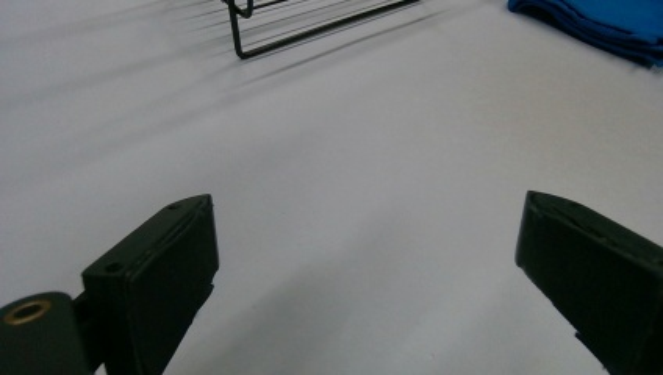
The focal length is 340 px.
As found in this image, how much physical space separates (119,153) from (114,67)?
0.079 m

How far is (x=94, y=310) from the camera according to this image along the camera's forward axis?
0.062 metres

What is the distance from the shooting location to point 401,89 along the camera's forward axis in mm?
234

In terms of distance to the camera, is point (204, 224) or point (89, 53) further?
point (89, 53)

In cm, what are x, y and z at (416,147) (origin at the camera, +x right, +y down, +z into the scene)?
(5.0, -2.4, 20.1)

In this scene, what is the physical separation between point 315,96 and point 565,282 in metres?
0.178

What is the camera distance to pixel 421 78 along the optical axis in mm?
244

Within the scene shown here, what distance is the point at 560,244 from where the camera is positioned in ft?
0.249

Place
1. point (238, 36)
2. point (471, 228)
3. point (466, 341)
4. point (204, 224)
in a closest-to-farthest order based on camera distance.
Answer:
1. point (204, 224)
2. point (466, 341)
3. point (471, 228)
4. point (238, 36)

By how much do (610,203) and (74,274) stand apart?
267mm

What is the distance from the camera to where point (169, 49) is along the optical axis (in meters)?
0.237

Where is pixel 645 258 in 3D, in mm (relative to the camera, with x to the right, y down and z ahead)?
(57, 13, 61)

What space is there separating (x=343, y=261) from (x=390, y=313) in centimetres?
2.9

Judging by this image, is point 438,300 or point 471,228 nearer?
point 438,300

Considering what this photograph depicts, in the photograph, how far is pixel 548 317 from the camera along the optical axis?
0.475 feet

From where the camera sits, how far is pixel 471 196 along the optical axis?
18.2cm

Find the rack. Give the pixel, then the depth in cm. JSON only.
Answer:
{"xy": [315, 32], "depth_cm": 26.7}

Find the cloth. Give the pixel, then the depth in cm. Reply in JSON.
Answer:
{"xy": [601, 24], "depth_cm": 29.6}

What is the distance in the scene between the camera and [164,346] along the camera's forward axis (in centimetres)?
7.0
